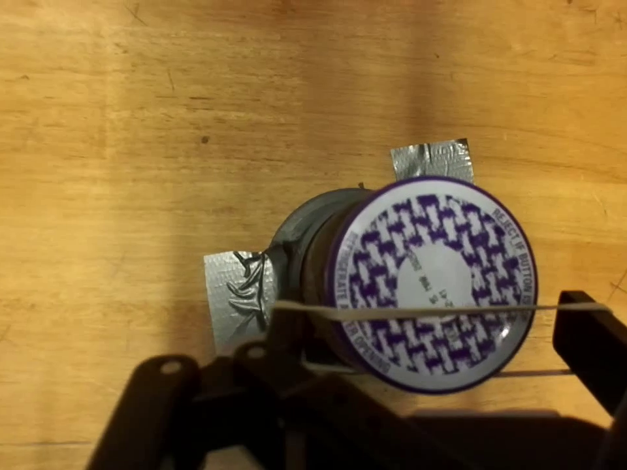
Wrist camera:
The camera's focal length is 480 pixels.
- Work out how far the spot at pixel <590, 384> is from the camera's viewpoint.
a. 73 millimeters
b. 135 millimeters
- b.
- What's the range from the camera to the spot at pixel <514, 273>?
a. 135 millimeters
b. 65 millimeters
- a.
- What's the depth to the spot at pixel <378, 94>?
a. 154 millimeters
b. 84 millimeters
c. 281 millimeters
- c.
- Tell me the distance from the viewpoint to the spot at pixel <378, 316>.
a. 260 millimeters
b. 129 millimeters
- b.
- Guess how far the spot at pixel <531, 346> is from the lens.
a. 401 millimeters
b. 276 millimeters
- b.
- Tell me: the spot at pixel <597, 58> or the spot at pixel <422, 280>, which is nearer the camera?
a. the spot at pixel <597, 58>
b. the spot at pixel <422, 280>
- b.
